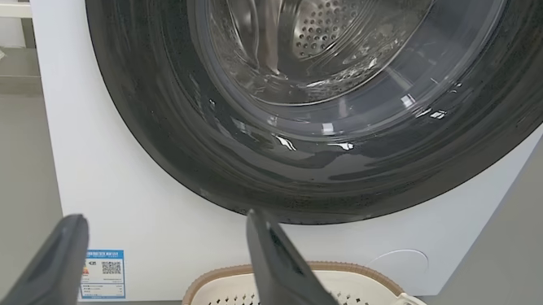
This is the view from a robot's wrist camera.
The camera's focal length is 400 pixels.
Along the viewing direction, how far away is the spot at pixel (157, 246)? 503 mm
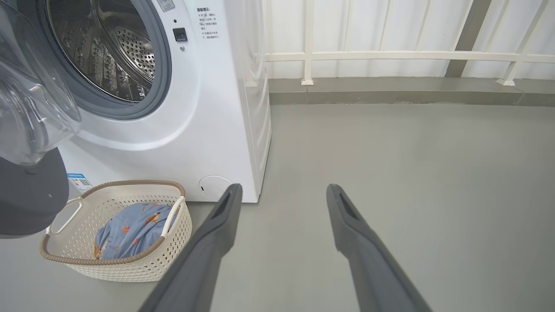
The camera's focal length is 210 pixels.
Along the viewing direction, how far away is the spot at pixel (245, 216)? 608 mm
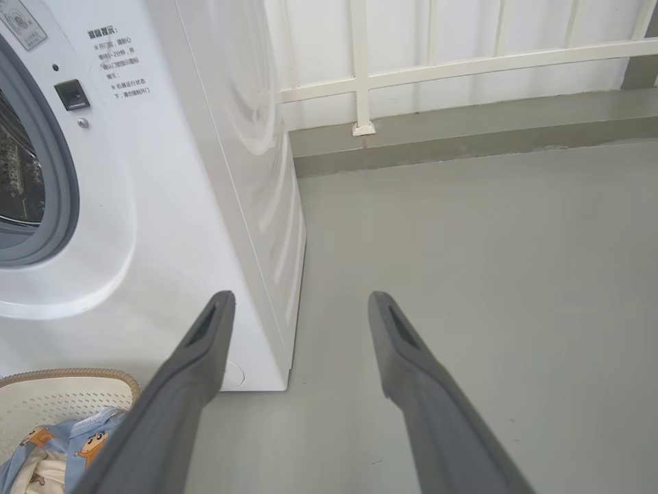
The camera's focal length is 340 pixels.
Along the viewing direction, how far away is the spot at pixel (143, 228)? 305 mm
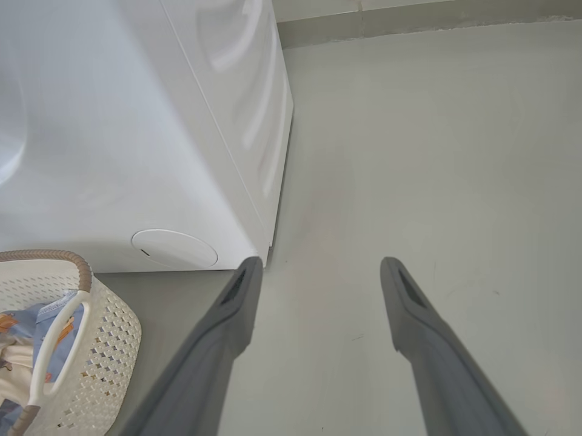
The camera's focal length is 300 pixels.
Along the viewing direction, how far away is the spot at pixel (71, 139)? 252 mm
